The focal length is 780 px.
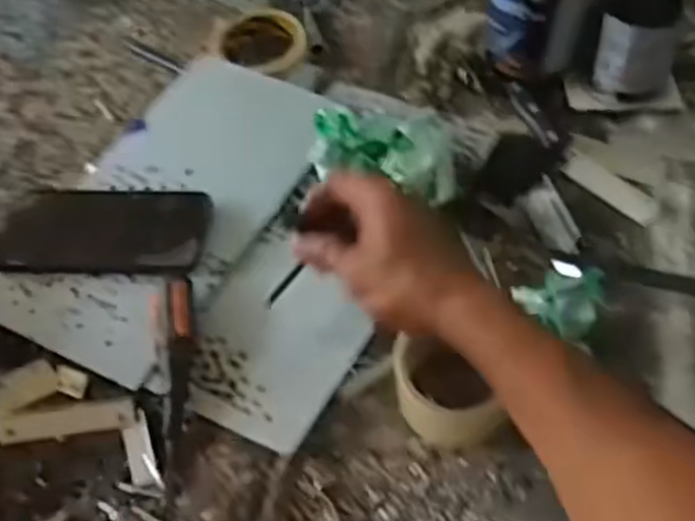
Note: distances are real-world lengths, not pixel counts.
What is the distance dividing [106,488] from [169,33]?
0.505 metres

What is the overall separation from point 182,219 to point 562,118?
1.216 feet

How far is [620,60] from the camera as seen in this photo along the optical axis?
69.3 centimetres

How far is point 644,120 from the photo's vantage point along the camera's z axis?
2.366 feet

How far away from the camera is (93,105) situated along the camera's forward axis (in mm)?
808

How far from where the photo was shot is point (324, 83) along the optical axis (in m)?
0.786

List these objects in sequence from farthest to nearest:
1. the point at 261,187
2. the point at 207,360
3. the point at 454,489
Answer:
the point at 261,187 → the point at 207,360 → the point at 454,489

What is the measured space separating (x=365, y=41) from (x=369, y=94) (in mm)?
129

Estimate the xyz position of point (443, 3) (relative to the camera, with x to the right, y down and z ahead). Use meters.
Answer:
(0.107, -0.279, 0.832)

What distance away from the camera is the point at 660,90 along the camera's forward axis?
0.730m

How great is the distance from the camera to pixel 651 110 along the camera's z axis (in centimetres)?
72.9

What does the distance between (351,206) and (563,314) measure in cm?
17.2

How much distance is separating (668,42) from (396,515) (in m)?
0.482

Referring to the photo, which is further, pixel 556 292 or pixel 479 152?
pixel 479 152

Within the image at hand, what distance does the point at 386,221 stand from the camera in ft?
1.458

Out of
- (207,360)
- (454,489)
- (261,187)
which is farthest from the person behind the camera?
(261,187)

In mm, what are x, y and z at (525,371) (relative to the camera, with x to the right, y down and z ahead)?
(95, 59, 399)

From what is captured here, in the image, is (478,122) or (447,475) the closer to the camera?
(447,475)

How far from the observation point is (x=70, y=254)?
2.168 feet

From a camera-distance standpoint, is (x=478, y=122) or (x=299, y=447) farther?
(x=478, y=122)

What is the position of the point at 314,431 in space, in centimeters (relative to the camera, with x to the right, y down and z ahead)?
(-2.0, 12.2, 55.8)

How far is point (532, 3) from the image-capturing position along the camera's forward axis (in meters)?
0.681

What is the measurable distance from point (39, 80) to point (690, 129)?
659 millimetres
